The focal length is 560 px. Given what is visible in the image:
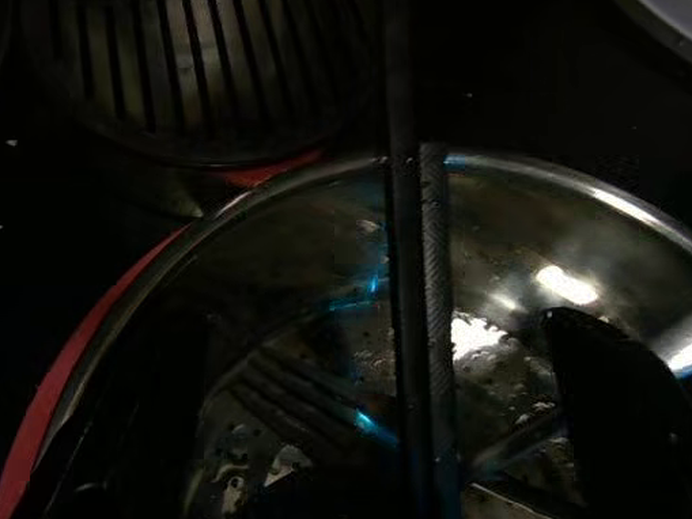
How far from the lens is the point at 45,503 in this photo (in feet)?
0.201

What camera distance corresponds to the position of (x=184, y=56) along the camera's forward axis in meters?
0.225

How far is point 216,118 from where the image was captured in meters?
0.213

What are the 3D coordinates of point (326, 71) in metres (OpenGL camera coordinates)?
(-0.008, 0.080, -0.234)

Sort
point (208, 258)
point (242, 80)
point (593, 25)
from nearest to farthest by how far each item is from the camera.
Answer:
point (208, 258)
point (242, 80)
point (593, 25)

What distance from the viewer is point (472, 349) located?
0.183 m

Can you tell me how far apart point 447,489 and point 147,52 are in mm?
203

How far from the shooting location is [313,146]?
214 mm

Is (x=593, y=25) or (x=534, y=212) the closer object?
(x=534, y=212)

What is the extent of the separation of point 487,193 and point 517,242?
0.89 inches

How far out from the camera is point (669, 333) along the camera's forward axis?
0.120 m

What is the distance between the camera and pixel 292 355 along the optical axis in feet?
0.576

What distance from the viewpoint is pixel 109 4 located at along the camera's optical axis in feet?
0.749

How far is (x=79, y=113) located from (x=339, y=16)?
0.394 ft

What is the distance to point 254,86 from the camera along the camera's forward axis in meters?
0.224

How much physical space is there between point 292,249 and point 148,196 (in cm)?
8.0

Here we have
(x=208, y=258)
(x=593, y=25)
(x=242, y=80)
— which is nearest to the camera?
(x=208, y=258)

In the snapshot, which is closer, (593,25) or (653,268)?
(653,268)

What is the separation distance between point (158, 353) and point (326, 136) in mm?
152

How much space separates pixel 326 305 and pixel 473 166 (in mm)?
67

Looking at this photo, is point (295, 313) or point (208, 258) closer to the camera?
point (208, 258)

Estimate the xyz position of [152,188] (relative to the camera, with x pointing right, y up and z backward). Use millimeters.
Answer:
(-72, 27, -206)

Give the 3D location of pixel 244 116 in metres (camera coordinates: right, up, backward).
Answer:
(-0.040, 0.056, -0.216)
